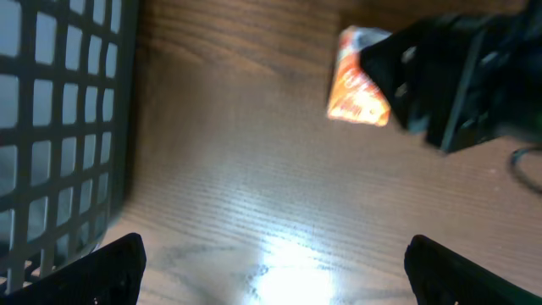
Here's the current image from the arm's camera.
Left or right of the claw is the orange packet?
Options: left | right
right
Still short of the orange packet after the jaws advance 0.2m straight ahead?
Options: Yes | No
No
